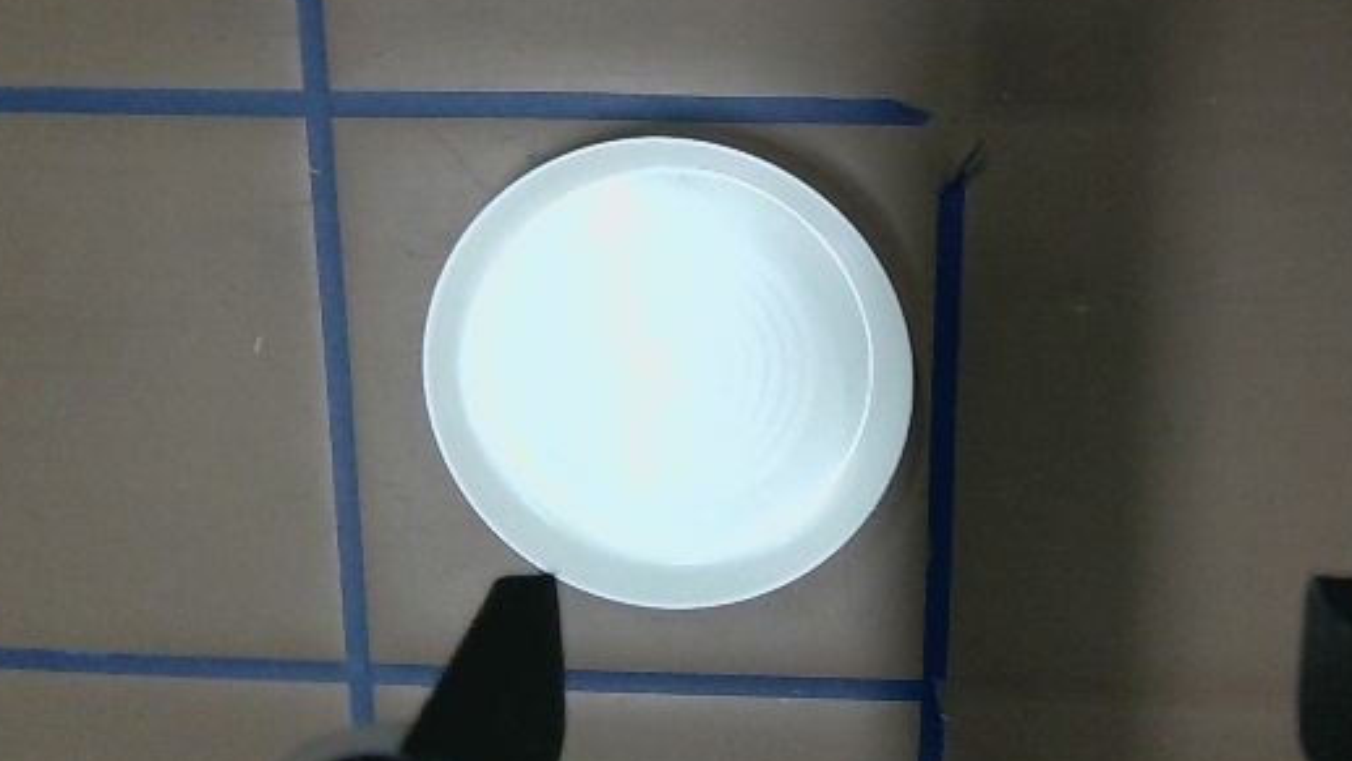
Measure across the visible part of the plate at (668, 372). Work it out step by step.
True size ≈ 18.7 cm
Opposite edges: (446, 262), (888, 483)
Size in the image = √((888 − 446)² + (483 − 262)²) = 494 px
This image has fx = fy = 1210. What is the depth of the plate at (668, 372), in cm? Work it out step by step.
Distance = focal length × true size ÷ size in the image = 1210 × 18.7 ÷ 494 = 45.8 cm
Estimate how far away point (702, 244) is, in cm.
45.5
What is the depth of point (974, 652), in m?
0.490
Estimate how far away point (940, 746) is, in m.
0.499
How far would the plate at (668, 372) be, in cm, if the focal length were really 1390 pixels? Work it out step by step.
Distance = focal length × true size ÷ size in the image = 1390 × 18.7 ÷ 494 = 52.6 cm
